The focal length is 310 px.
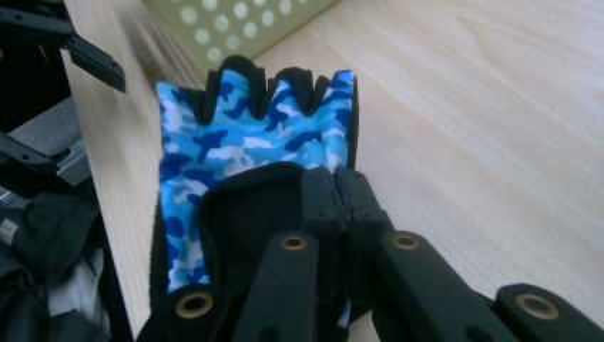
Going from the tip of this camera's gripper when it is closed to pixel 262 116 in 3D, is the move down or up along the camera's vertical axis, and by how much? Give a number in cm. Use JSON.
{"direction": "up", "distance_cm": 3.7}

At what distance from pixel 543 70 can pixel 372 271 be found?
16.5cm

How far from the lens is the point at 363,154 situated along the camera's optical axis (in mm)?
173

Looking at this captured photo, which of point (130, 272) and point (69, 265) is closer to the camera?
point (130, 272)

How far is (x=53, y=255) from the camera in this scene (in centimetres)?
28.8

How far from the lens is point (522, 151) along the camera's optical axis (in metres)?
0.149

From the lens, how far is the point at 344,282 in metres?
0.081

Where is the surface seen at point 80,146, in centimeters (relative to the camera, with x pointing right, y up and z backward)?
(-95.6, 10.7, -133.0)

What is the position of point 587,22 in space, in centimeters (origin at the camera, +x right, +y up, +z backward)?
(15.9, 8.3, -17.2)

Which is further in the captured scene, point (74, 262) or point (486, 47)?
point (74, 262)

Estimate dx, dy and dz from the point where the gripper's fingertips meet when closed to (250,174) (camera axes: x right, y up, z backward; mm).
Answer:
(-34, 5, -39)

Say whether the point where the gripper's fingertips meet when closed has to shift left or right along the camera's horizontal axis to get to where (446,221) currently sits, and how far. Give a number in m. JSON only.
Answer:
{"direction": "right", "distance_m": 0.059}

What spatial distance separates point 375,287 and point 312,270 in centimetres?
2.1

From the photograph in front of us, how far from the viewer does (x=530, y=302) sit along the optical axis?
2.17 inches

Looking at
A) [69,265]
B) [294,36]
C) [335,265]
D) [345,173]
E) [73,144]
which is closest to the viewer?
[335,265]

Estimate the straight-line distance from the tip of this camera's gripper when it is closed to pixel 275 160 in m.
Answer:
0.054

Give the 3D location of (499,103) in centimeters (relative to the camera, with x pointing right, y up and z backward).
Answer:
(10.6, 3.6, -16.4)

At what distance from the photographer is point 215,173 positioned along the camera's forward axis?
0.161 meters

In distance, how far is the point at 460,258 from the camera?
0.136 meters

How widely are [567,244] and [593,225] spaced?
1.3 cm

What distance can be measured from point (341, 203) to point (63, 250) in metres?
0.317

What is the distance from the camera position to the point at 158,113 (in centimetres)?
24.0

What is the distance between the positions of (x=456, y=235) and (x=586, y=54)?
0.404 ft

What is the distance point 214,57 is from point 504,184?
0.631ft

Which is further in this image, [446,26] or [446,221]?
[446,26]

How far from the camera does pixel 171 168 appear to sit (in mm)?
156

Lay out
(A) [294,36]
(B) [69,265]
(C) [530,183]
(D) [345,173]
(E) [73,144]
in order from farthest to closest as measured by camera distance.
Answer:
(E) [73,144], (B) [69,265], (A) [294,36], (C) [530,183], (D) [345,173]
